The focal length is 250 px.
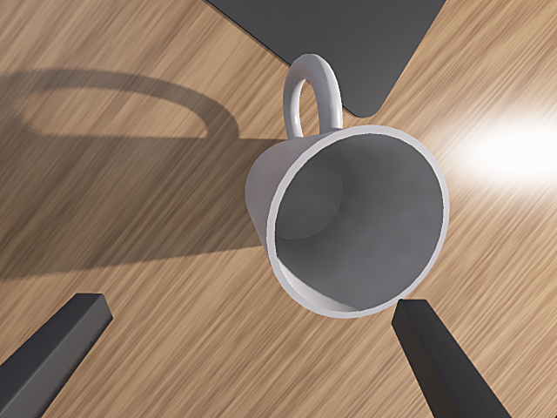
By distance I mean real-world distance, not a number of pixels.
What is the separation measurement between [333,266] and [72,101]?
187mm

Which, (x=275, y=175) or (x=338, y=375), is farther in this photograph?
(x=338, y=375)

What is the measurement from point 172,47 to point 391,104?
0.161 metres

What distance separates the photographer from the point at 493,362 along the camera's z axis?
0.288 metres

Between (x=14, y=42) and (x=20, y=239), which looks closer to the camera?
(x=14, y=42)

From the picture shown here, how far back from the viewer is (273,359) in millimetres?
222

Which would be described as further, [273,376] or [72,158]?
[273,376]

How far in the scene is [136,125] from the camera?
0.161m

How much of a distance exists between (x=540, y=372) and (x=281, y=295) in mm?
368

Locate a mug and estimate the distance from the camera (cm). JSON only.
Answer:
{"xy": [345, 205], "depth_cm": 19.0}

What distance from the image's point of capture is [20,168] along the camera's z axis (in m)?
0.152

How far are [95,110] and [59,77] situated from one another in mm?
24

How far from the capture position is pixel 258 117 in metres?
0.176

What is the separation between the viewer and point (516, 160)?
0.232m

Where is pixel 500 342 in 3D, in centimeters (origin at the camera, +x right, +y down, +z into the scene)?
(25.5, 15.3, 28.3)

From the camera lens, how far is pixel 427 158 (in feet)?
0.323

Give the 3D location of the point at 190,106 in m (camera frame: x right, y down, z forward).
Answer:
(-0.059, -0.068, 0.165)

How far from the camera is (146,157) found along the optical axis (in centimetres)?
16.6
